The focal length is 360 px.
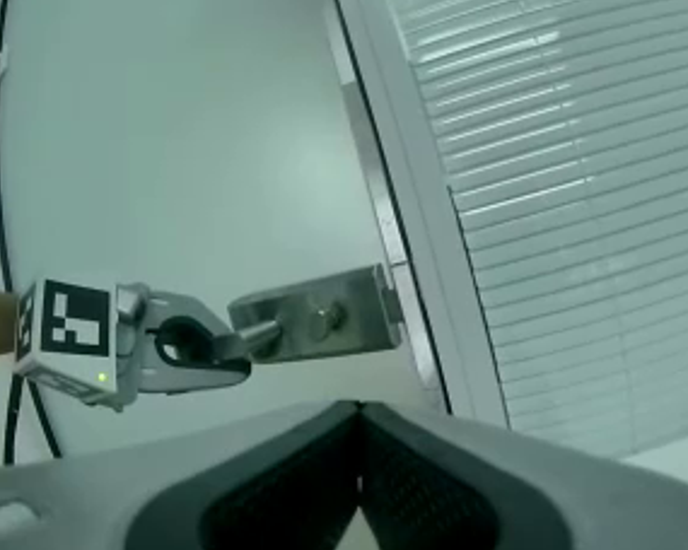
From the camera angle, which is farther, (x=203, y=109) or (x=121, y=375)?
(x=203, y=109)

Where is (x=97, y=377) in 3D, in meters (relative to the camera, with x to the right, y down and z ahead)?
(-0.166, 0.074, 0.224)

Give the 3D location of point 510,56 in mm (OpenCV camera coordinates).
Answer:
(176, -227, 315)

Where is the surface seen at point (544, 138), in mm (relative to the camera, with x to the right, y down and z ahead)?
(206, -135, 322)

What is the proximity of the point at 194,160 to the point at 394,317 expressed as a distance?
1.127ft

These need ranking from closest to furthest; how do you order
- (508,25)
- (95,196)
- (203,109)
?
1. (508,25)
2. (203,109)
3. (95,196)

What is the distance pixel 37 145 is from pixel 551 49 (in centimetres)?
86.9

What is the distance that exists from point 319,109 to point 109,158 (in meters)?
0.361

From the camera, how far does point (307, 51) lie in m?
0.385

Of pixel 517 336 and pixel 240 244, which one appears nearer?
pixel 517 336

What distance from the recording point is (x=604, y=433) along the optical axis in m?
0.350

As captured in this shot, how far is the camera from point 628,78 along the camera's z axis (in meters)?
0.280

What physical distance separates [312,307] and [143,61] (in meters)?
0.468

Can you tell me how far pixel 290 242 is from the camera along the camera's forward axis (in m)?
0.428

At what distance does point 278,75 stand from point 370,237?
0.755 ft

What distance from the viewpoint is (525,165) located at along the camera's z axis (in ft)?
1.094

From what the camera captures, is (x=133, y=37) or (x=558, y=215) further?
(x=133, y=37)

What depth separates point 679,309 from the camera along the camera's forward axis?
305 mm

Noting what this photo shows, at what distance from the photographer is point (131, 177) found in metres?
0.491

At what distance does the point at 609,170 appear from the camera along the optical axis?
1.007 feet

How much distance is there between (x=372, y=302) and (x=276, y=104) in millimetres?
276

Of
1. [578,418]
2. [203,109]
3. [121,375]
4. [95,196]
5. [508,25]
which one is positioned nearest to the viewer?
[121,375]

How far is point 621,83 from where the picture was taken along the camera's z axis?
11.22 inches
